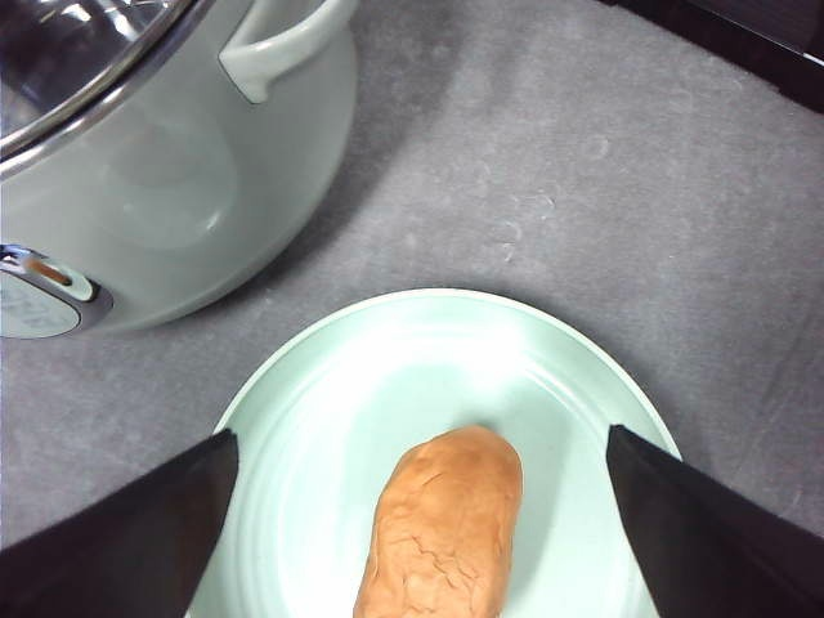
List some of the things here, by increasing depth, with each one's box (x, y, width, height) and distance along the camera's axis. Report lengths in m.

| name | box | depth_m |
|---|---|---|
| orange-brown bread roll | [354, 426, 169, 192] | 0.194 |
| gray rice cooker | [0, 0, 357, 337] | 0.199 |
| light green plate | [191, 290, 486, 328] | 0.265 |

